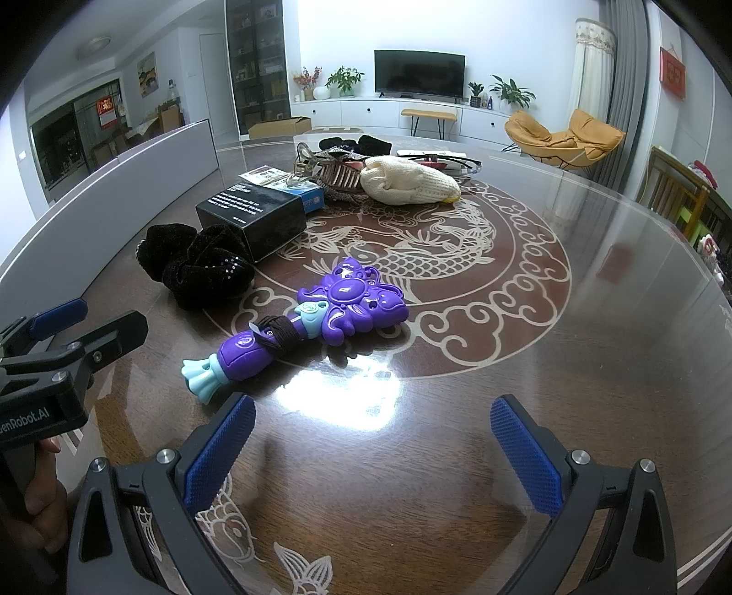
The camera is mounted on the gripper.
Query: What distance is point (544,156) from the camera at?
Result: 133.6 cm from the camera.
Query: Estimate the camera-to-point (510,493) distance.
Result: 9.5 cm from the camera.
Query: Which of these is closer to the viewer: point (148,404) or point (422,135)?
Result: Point (148,404) is nearer the lens.
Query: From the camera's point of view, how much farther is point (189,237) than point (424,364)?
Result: Roughly 3.0 cm farther from the camera.
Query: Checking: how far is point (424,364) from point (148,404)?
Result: That's roughly 16.3 cm.
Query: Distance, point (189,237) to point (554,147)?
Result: That's roughly 193.9 cm.
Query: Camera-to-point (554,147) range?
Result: It's about 125.2 cm away.
